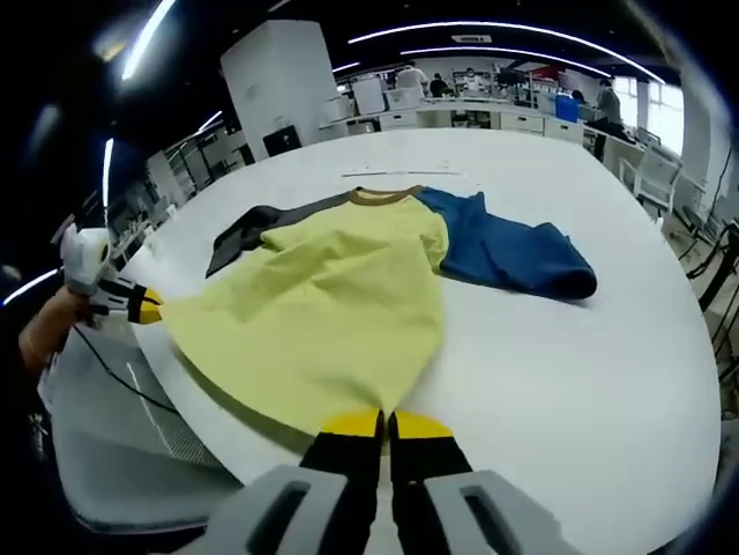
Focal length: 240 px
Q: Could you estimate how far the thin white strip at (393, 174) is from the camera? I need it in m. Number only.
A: 0.491
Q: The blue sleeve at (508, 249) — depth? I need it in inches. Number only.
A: 9.6
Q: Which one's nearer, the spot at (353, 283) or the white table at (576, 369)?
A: white table at (576, 369)
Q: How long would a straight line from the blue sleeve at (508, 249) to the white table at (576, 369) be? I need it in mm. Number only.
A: 151
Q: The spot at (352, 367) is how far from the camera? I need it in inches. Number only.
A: 6.4
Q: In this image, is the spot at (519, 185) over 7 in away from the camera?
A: yes
